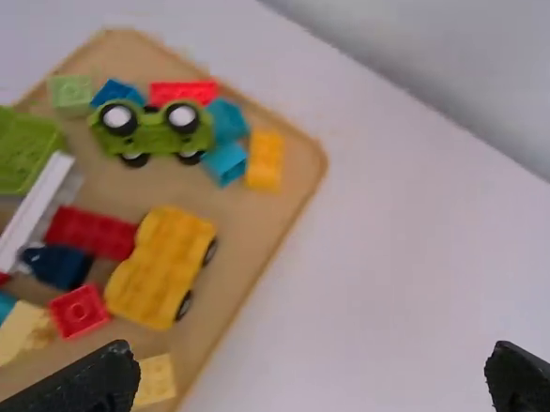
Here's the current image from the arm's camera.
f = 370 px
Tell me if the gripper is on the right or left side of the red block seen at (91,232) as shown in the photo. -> right
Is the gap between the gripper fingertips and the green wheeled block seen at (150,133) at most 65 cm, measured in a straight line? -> yes
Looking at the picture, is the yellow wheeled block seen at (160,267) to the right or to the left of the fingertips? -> left
